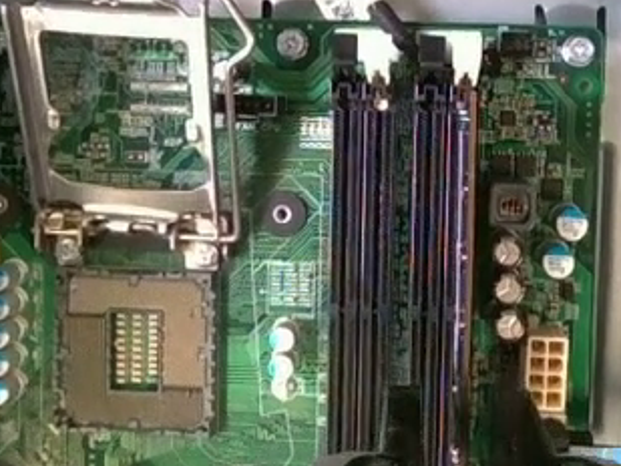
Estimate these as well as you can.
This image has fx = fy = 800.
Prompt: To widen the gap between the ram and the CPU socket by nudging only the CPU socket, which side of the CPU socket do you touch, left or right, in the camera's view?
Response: right

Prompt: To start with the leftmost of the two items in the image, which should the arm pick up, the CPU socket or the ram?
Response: the CPU socket

